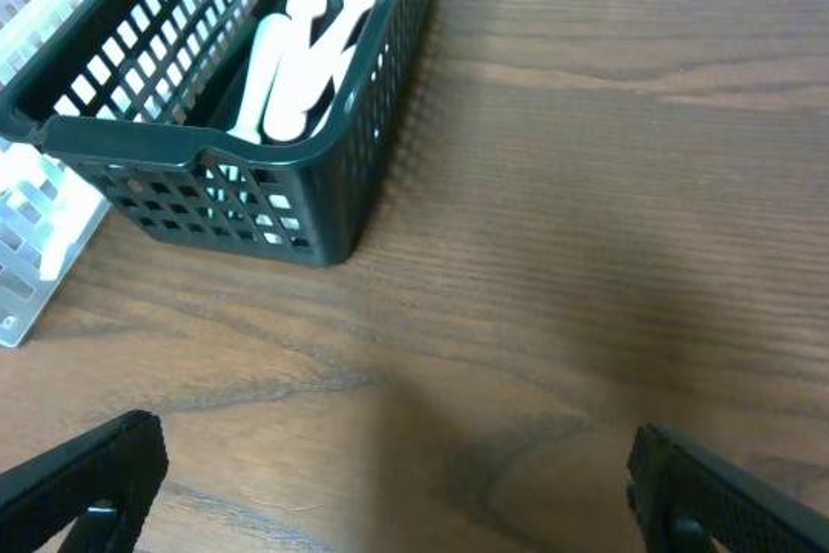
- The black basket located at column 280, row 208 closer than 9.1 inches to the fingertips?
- Yes.
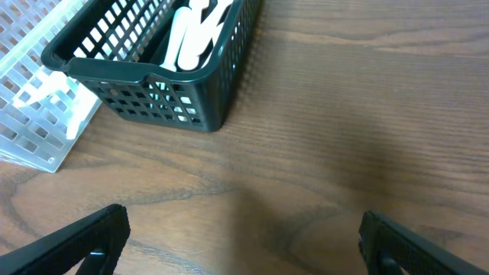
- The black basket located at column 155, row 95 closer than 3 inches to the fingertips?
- No.
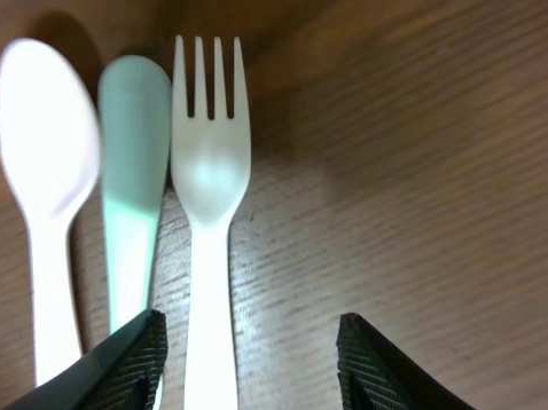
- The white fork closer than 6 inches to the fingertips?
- Yes.
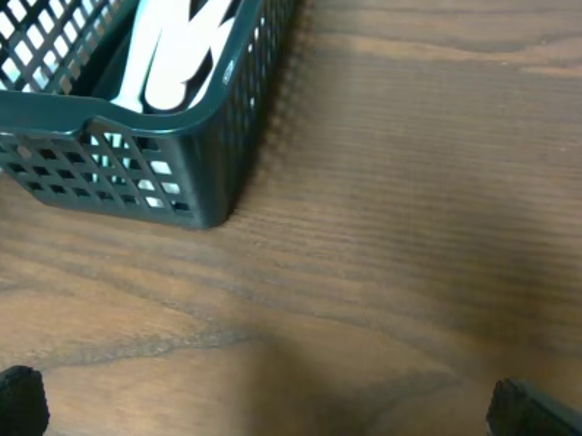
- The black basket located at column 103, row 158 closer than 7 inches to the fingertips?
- Yes.
